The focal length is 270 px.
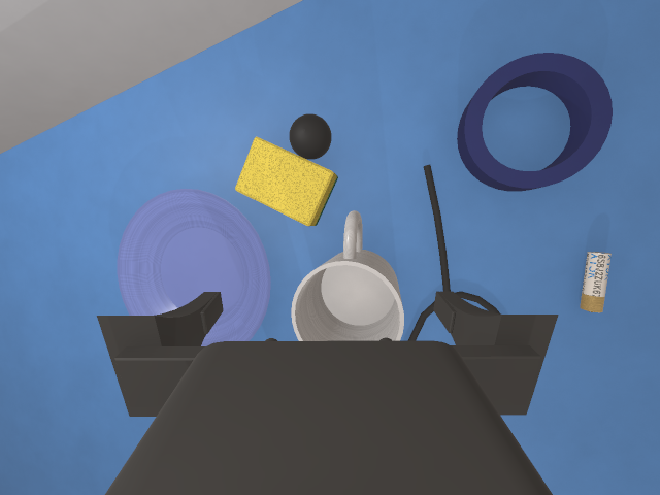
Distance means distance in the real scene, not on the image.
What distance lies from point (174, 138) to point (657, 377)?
520 mm

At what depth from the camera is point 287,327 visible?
29.8cm

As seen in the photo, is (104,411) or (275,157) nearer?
(275,157)

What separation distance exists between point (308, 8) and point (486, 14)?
0.530ft

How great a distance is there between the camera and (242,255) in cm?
29.4

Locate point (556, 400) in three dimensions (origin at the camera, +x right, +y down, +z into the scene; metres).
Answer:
(0.210, 0.142, 0.249)

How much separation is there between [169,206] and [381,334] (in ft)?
0.85

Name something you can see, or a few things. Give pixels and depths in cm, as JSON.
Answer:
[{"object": "mug", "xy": [350, 295], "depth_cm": 27.6}, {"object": "ball", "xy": [310, 136], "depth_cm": 23.5}, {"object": "sponge", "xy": [286, 182], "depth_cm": 25.5}, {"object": "battery", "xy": [595, 282], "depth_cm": 22.3}, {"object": "plate", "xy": [194, 261], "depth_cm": 31.0}]

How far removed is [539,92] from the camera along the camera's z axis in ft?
0.75

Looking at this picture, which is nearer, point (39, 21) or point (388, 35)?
point (388, 35)

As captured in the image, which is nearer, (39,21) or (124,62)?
(39,21)

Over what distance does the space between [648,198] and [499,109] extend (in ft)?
0.46

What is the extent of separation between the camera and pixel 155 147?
0.31 meters

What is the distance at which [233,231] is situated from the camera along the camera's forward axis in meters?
0.29

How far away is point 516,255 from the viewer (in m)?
0.24

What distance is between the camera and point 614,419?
0.24 meters

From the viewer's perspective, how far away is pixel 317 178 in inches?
9.78

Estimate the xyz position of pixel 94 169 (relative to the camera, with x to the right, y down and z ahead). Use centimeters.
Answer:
(-29.0, -9.6, 33.2)
